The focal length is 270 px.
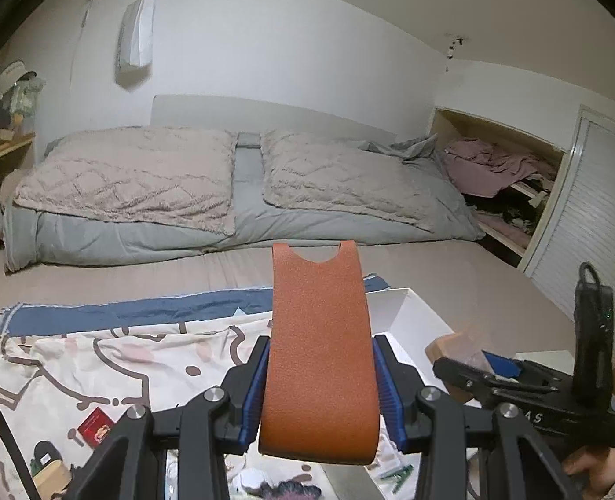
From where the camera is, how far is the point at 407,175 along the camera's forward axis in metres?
1.116

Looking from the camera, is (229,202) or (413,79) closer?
(229,202)

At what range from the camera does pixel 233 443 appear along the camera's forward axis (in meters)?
0.061

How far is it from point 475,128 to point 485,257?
0.826 m

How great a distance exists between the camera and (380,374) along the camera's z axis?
91mm

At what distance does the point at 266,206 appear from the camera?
2.644 ft

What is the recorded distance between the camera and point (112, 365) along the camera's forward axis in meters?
0.324

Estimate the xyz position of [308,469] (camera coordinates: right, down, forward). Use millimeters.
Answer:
(-3, 285, 268)

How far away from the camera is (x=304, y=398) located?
8.9 cm

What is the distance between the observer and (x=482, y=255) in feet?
3.432

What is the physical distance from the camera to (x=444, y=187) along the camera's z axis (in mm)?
1202

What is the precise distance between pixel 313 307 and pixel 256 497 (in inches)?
10.11

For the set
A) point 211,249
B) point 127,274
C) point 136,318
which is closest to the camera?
point 136,318

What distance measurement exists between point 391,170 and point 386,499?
1.104m

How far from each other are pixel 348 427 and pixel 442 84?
66.13 inches

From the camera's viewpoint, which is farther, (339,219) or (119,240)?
(339,219)

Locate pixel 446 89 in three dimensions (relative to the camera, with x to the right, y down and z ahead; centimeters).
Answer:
(75.6, -92.6, 117.5)

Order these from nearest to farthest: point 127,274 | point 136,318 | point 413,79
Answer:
point 136,318 < point 127,274 < point 413,79

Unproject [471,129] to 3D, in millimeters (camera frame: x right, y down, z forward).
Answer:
(976, -759, 1306)

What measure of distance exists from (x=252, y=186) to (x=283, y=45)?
624mm

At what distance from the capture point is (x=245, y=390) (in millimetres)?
80

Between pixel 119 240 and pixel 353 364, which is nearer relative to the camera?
pixel 353 364

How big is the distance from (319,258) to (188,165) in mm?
483
